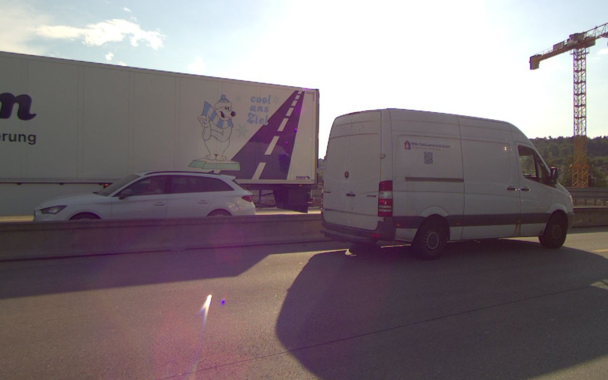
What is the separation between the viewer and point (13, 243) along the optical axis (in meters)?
6.71

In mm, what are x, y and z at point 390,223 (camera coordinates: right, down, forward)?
(1420, 524, 7495)

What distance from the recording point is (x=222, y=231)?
28.0 feet

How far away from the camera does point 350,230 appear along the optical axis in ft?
23.6

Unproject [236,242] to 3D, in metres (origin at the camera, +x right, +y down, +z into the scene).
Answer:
(-1.34, 0.99, 8.63)

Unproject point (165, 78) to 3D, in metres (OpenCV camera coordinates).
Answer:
(-3.68, -2.83, 11.42)

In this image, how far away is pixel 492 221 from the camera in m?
8.92

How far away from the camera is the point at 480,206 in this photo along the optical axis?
8.66 m

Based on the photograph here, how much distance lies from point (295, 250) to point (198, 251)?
1.77 metres

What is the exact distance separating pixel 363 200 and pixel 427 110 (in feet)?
7.17

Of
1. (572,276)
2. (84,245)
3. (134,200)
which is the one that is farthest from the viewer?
(134,200)

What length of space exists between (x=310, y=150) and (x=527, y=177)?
4.65 meters

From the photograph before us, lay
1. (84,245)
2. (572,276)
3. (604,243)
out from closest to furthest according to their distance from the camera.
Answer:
(572,276) < (84,245) < (604,243)

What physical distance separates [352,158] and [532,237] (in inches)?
193

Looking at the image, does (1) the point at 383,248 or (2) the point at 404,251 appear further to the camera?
(1) the point at 383,248

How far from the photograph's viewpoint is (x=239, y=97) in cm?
1258

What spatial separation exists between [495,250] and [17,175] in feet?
34.3

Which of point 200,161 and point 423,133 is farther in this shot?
point 200,161

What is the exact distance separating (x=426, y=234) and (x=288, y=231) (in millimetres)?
2793

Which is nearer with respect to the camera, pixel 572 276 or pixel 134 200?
pixel 572 276

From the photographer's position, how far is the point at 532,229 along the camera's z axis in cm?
956

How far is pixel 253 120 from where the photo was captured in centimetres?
1281

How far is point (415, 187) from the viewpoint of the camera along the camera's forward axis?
780cm
